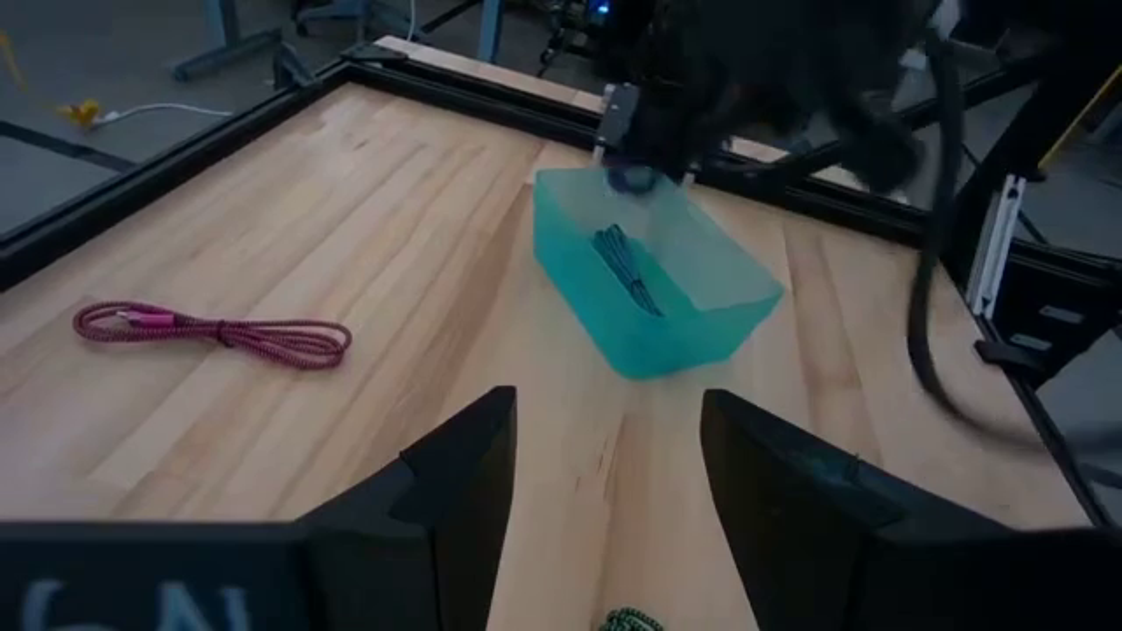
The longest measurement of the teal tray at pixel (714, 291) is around 20.5 cm.
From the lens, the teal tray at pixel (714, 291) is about 46.5 cm away.
